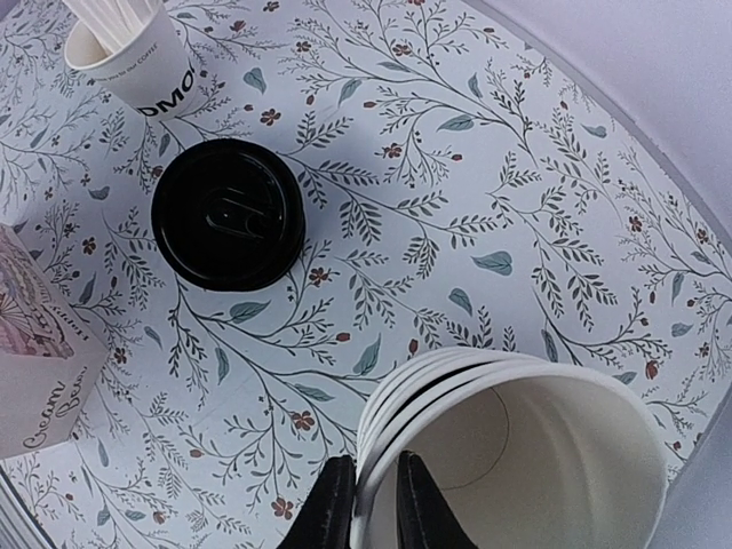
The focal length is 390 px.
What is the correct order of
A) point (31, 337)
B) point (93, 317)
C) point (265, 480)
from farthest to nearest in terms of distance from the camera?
point (93, 317)
point (265, 480)
point (31, 337)

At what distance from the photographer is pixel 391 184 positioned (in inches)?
11.49

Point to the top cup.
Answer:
[538, 458]

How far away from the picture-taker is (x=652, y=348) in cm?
26.8

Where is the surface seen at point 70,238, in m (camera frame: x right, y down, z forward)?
(-0.279, -0.031, 0.291)

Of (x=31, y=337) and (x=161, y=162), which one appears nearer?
(x=31, y=337)

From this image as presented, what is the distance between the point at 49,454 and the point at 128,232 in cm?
23.5

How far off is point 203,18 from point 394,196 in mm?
287

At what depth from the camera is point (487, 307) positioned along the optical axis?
0.276 metres

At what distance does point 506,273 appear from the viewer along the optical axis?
0.280 metres

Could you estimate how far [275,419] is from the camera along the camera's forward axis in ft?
0.873

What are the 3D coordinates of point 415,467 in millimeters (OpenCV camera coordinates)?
(11, 45, 82)

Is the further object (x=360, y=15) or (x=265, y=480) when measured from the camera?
(x=360, y=15)

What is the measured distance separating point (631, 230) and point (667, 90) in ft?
0.451

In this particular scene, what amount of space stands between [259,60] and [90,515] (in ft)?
1.496

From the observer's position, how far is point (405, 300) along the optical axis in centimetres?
27.8

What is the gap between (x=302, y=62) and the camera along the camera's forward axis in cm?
31.2

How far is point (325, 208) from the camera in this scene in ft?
0.950
